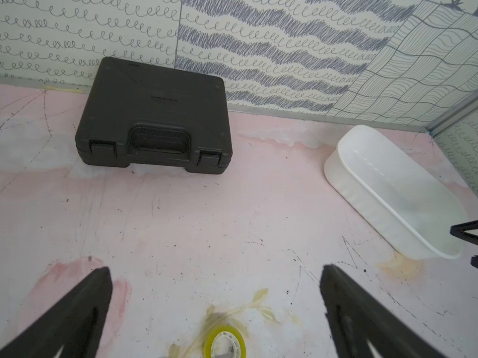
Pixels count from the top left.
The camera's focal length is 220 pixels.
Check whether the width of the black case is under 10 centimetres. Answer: no
